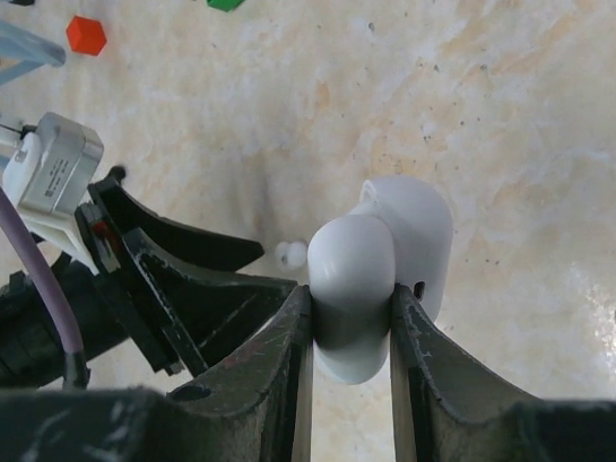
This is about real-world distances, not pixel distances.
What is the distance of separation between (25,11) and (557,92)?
65.0cm

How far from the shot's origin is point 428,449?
0.070 metres

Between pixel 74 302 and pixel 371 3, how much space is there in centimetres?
24.8

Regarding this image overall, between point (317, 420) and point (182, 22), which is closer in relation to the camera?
point (317, 420)

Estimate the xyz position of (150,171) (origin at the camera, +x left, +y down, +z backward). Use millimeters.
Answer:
(148, -57, -489)

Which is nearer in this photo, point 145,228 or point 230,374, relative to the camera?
point 230,374

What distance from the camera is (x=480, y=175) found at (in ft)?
0.882

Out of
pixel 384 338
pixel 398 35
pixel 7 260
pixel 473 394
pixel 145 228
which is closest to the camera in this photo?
pixel 473 394

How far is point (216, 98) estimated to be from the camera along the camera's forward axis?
0.415 metres

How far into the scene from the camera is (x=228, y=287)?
30.2 centimetres

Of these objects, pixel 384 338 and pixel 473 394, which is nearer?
pixel 473 394

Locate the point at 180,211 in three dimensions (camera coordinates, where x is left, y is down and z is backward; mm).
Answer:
(114, -18, -462)

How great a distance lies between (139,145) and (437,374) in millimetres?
465

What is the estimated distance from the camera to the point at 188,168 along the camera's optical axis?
1.474ft

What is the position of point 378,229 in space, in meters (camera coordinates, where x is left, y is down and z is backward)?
(-0.018, 0.000, -0.125)

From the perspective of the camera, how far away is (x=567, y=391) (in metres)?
0.247

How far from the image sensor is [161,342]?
297 millimetres

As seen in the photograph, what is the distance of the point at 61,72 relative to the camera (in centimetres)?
59.1

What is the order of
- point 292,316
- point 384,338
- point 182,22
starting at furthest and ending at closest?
point 182,22
point 384,338
point 292,316

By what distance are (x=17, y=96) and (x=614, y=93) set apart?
70.2 centimetres

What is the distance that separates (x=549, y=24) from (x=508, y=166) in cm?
7.6

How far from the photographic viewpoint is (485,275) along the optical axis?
0.893ft

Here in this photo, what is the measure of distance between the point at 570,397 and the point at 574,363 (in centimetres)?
1.9
